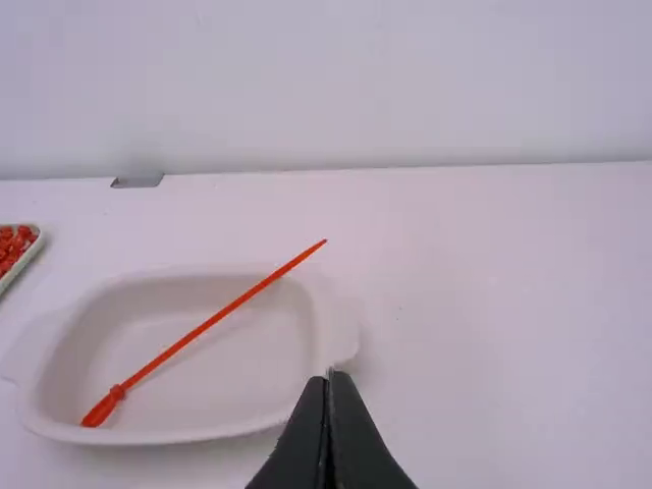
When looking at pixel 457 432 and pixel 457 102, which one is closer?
pixel 457 432

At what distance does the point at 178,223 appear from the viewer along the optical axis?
457 millimetres

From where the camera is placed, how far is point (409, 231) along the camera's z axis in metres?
0.43

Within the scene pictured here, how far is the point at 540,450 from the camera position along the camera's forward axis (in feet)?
0.82

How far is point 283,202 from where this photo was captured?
48.8 cm

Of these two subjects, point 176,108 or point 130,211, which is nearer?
point 130,211

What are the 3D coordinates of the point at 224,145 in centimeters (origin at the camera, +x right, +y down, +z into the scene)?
(-14.1, -14.3, 54.6)

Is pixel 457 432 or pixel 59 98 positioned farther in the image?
pixel 59 98

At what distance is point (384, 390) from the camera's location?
28.4cm

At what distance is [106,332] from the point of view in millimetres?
318

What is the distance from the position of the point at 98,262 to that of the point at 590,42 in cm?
61.1

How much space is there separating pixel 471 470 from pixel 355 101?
427 mm

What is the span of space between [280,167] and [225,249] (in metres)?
0.19

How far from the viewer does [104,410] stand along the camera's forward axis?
0.27 metres

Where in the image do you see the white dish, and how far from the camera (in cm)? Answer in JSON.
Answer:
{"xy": [341, 337], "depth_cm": 28.4}

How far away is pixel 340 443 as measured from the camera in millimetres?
63

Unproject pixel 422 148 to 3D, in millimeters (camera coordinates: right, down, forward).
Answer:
(132, -140, 554)

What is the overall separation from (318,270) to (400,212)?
0.14 meters
